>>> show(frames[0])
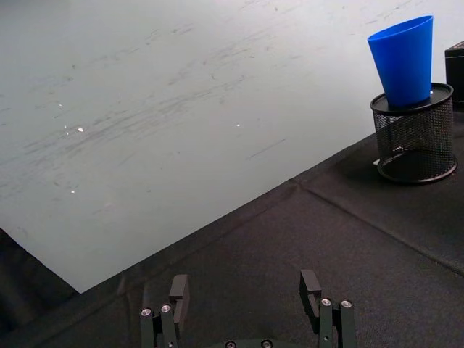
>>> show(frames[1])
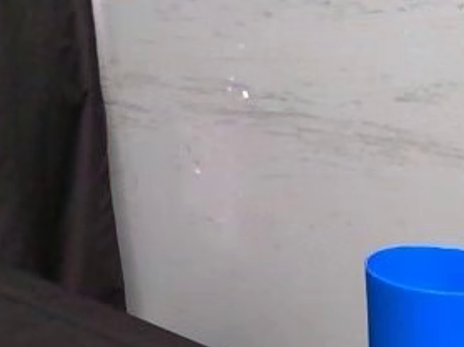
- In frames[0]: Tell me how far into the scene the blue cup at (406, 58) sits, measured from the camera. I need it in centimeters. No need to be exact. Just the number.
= 30
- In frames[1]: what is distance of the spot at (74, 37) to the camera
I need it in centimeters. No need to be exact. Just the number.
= 98
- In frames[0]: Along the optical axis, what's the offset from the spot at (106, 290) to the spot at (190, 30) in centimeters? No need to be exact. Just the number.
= 21
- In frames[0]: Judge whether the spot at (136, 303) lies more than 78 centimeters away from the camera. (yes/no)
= No
